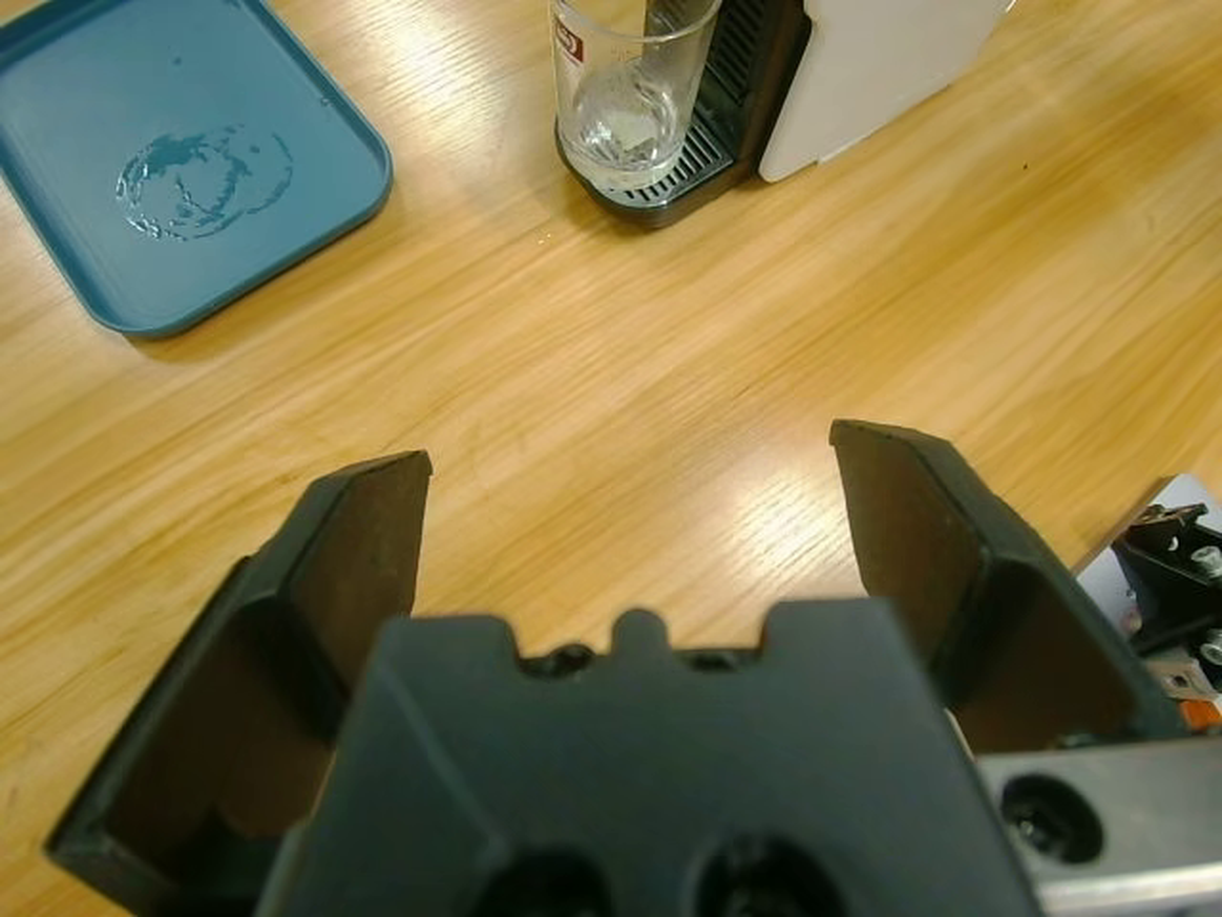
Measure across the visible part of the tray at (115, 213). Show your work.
Real size ≈ 17.2 cm
Edges: (28, 218), (306, 51)
Apparent size = √((306 − 28)² + (218 − 51)²) = 324 px
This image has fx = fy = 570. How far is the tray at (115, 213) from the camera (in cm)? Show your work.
Depth = focal length × real size ÷ apparent size = 570 × 17.2 ÷ 324 = 30.3 cm
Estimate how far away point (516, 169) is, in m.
0.322
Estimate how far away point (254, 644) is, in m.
0.072
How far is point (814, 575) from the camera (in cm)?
28.9
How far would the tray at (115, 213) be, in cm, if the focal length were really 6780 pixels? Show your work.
Depth = focal length × real size ÷ apparent size = 6780 × 17.2 ÷ 324 = 359.9 cm
